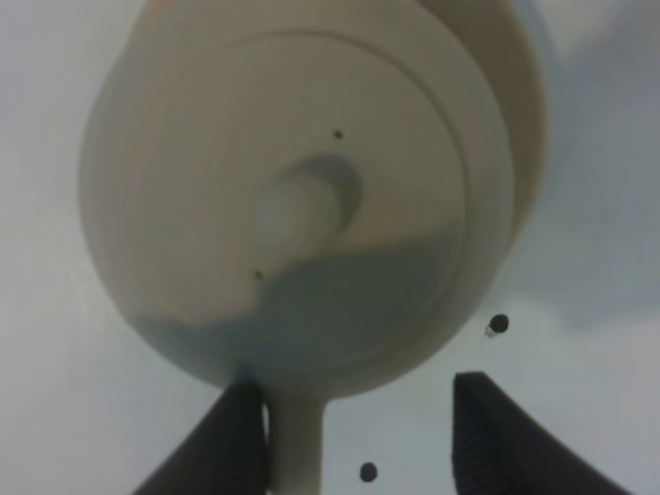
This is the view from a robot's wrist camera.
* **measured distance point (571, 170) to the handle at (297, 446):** 0.105m
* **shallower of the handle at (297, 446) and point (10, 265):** the handle at (297, 446)
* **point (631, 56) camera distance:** 0.161m
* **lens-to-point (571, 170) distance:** 0.170m
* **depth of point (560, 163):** 0.169m
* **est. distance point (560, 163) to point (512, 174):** 0.014m
